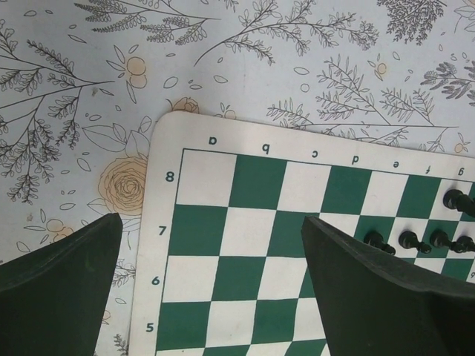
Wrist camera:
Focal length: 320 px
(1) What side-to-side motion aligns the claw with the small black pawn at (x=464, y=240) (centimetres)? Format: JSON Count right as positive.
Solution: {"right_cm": 22.7}
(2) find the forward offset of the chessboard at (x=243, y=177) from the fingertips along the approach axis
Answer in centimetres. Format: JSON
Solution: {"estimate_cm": 5.9}
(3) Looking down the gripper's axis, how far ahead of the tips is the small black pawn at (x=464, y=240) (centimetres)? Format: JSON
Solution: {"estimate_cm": 6.2}
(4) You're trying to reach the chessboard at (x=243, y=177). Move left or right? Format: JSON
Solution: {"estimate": "right"}
